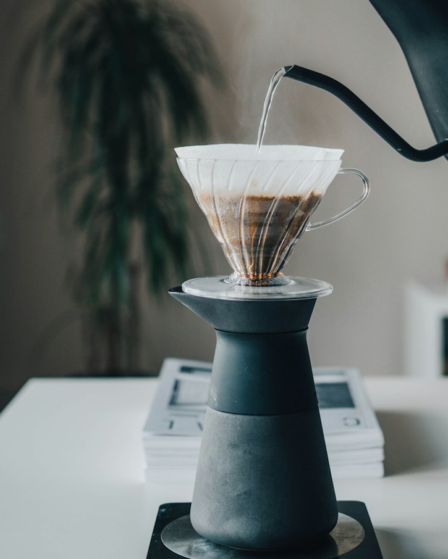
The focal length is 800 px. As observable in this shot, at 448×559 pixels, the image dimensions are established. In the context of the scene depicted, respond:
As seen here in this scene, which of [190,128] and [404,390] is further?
[190,128]

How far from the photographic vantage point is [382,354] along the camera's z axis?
119 inches

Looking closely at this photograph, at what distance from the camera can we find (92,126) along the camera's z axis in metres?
2.64

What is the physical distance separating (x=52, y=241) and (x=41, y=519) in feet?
7.50

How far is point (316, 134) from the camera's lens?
2868 mm

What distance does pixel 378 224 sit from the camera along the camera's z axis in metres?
2.94

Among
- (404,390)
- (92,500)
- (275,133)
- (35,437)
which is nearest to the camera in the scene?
(92,500)

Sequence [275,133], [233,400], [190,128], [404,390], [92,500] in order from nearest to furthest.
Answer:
[233,400]
[92,500]
[404,390]
[275,133]
[190,128]

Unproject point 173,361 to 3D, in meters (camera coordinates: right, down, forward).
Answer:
(-0.08, 0.13, 1.26)

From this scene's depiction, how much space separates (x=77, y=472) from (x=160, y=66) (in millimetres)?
1756

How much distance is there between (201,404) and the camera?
1054 millimetres

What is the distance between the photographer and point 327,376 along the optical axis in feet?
3.86

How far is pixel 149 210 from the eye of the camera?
8.08 ft

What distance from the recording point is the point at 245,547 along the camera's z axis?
0.67 m

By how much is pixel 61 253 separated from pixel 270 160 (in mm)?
2448

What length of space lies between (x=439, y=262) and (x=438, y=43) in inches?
92.2

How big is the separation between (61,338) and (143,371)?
0.36 m

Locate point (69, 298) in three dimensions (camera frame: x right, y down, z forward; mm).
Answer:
(-574, 71, 3017)

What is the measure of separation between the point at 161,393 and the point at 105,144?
153 cm

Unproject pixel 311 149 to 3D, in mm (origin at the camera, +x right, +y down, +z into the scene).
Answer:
(73, -109, 662)

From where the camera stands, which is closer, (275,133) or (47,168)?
(275,133)

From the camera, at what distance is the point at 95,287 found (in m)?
2.60

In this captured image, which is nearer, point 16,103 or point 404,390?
point 404,390
